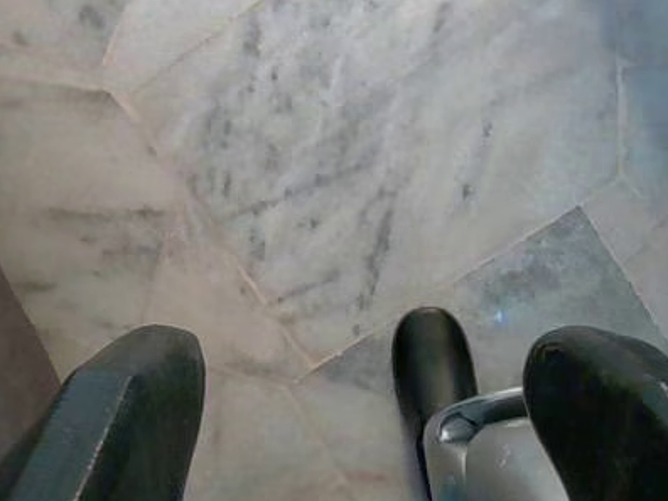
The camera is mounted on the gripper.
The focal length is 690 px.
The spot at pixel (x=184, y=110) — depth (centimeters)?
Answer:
65.7 centimeters
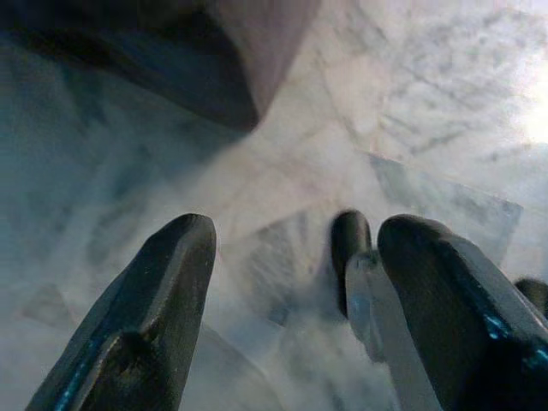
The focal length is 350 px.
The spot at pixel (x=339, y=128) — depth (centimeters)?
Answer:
64.1 centimeters
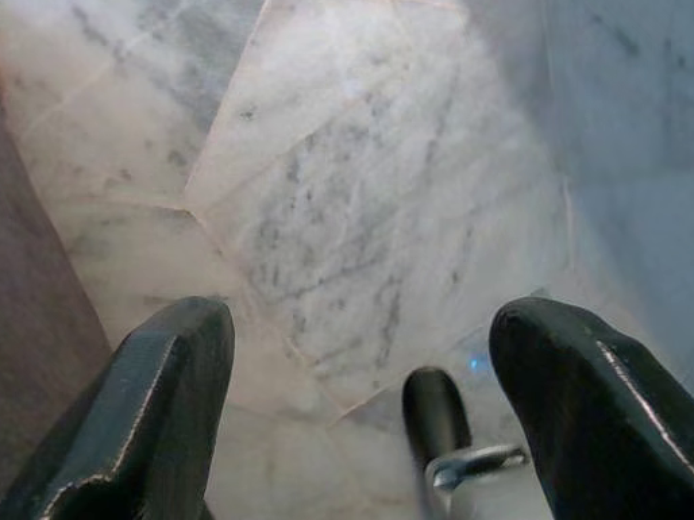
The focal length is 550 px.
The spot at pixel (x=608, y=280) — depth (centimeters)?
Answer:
64.6 centimeters
